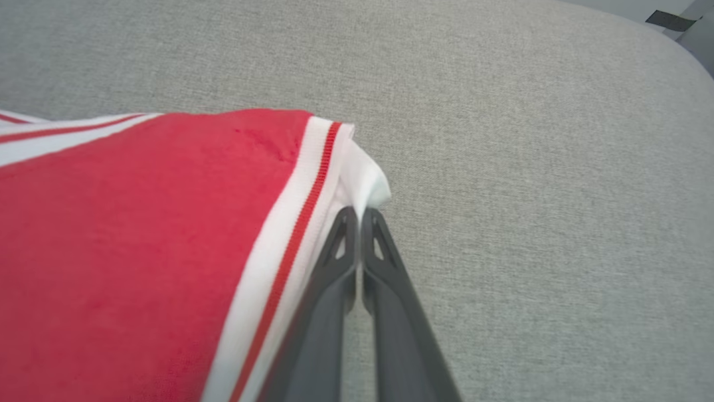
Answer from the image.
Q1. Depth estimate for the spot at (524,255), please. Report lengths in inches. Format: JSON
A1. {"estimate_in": 6.1}

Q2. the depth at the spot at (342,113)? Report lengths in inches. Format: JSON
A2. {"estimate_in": 6.6}

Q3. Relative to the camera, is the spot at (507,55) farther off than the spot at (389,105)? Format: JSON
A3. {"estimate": true}

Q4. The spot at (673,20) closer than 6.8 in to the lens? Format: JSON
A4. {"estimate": false}

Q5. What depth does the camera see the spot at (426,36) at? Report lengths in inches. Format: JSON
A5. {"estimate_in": 8.2}

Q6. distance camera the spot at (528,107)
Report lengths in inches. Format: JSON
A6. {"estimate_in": 7.7}

